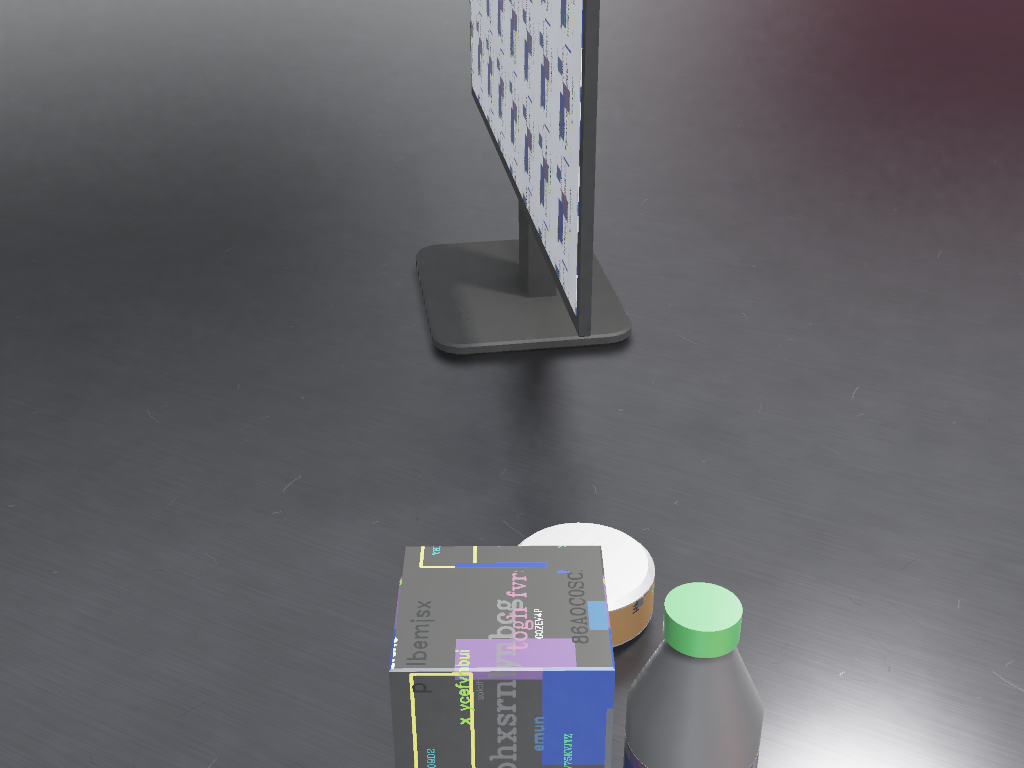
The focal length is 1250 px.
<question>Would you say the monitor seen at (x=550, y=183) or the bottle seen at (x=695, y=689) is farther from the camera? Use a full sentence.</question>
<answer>Of the monitor seen at (x=550, y=183) and the bottle seen at (x=695, y=689), the one farther from the camera is the monitor.</answer>
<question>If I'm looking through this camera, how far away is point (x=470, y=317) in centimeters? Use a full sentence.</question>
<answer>By my estimate, point (x=470, y=317) is 106.7 cm from the camera.</answer>
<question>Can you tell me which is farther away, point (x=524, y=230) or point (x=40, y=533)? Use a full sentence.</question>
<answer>Of point (x=524, y=230) and point (x=40, y=533), the one farther from the camera is point (x=524, y=230).</answer>
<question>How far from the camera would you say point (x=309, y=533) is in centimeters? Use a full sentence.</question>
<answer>Point (x=309, y=533) has a depth from the camera of 81.0 cm.</answer>
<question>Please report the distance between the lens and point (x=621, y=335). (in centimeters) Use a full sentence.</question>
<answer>Seen from the camera, point (x=621, y=335) lies at a depth of 104.3 cm.</answer>
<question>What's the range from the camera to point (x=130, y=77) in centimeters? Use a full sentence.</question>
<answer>Measured from the camera, point (x=130, y=77) is 178.8 cm away.</answer>
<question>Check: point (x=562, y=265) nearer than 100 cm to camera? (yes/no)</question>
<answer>Yes</answer>
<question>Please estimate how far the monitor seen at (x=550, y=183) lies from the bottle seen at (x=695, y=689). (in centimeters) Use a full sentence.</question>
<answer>Between the monitor seen at (x=550, y=183) and the bottle seen at (x=695, y=689), the distance is 48.2 cm.</answer>
